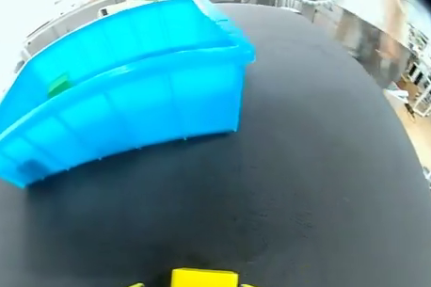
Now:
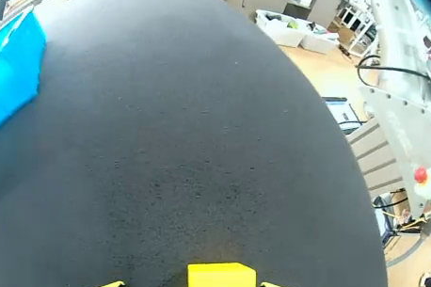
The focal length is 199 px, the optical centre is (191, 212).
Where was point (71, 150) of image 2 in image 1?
[308, 246]
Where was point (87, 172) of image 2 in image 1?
[323, 277]
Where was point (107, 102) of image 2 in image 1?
[337, 198]
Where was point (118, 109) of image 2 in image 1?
[347, 213]
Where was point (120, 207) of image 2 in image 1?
out of view
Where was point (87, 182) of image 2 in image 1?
out of view
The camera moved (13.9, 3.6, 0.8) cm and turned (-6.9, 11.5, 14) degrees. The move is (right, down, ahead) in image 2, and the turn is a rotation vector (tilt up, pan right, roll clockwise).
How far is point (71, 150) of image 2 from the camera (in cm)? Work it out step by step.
Match in image 1: (308, 246)
Lens distortion: too large to triangulate
Depth ~ 11.8 cm
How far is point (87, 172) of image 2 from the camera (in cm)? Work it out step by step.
Match in image 1: (323, 277)
Lens distortion: too large to triangulate
Depth ~ 11.6 cm
